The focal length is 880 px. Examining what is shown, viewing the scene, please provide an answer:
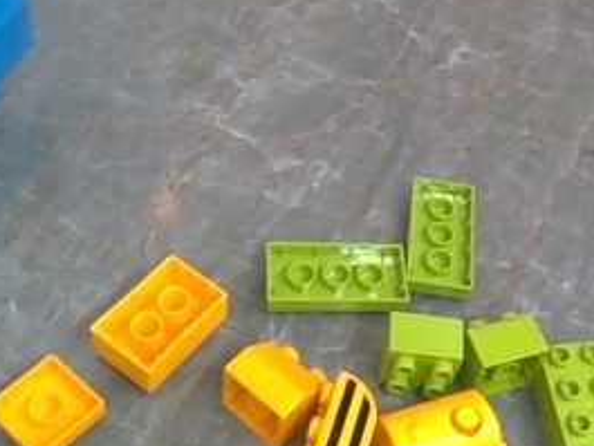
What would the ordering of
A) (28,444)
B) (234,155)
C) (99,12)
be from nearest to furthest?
(28,444) < (234,155) < (99,12)

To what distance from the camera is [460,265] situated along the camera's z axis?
1.380ft

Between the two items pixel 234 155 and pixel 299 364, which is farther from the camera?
pixel 234 155

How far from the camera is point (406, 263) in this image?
0.418m

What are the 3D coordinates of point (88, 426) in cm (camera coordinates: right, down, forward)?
(-8.1, 8.0, 36.2)

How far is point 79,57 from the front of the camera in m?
0.495

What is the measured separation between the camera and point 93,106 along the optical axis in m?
0.473

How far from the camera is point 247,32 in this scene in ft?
1.703

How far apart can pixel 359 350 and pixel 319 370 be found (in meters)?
0.027

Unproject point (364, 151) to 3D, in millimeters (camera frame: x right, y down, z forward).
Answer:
(37, -39, 471)

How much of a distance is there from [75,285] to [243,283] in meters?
0.074

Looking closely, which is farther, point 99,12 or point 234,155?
point 99,12

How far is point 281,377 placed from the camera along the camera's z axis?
0.352 m

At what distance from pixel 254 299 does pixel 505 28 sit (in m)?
0.257

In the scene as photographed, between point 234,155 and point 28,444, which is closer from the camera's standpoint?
point 28,444

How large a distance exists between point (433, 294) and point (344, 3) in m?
0.216

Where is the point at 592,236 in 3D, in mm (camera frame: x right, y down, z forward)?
(155, 7, 448)

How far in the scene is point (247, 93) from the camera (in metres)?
0.489

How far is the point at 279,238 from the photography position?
431 millimetres

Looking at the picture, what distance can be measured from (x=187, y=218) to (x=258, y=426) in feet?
0.376

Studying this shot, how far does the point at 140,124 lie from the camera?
0.468m

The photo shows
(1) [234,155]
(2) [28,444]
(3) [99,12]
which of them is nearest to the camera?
(2) [28,444]

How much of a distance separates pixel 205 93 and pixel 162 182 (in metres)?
0.066
